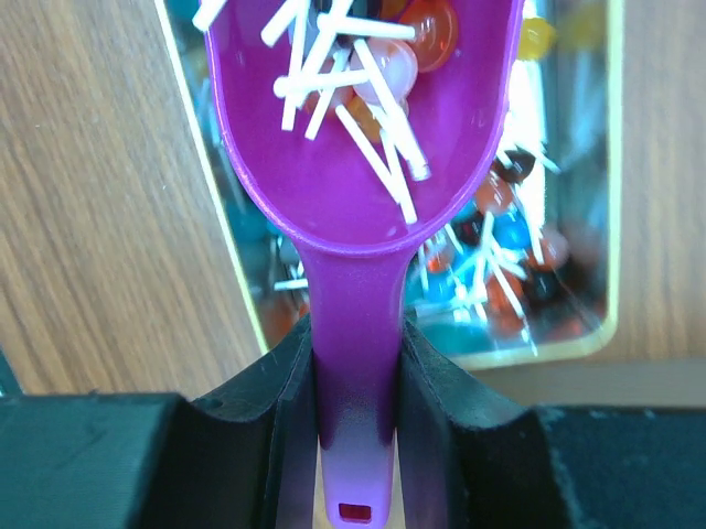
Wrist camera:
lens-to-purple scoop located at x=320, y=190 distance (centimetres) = 10
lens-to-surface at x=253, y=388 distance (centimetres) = 9
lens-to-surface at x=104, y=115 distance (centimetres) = 17
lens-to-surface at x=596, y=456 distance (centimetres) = 3
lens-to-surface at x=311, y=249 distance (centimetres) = 10
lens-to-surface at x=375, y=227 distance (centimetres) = 10
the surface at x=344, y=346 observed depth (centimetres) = 11
